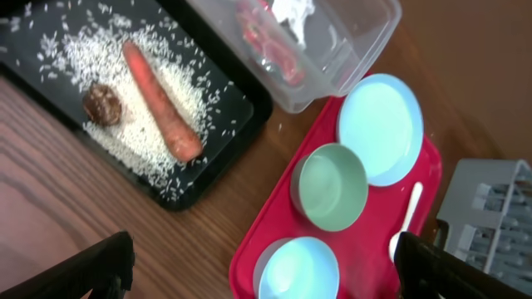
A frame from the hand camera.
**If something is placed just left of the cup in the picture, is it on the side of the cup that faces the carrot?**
yes

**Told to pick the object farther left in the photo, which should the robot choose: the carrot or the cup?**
the carrot

